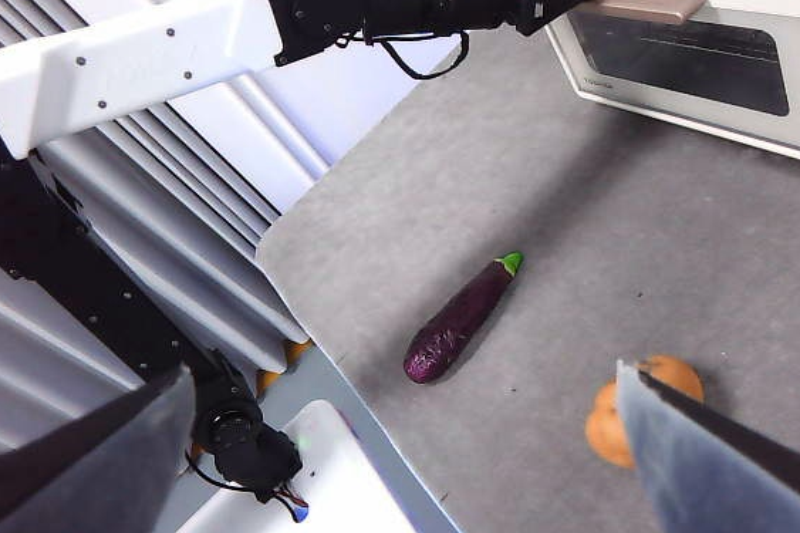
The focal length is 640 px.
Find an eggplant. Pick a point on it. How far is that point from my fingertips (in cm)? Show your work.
Where the fingertips would meet: pixel (412, 382), depth ≈ 13.4 cm
Eggplant: pixel (459, 320), depth ≈ 62.2 cm
Forward = object depth − fingertip depth = 62.2 − 13.4 = 48.8 cm
Right of the fingertips ≈ 4.5 cm
Down from the fingertips ≈ 3.4 cm
Straight-line distance = √(forward² + right² + down²) = √(48.8² + 4.5² + 3.4²) = 49.1 cm
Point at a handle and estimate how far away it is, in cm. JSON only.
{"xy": [647, 6], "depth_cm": 49.4}
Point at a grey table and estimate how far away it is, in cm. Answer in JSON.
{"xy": [546, 191], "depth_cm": 70.6}
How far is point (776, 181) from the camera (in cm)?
56.3
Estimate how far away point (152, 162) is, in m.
1.408
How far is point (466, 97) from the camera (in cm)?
89.5
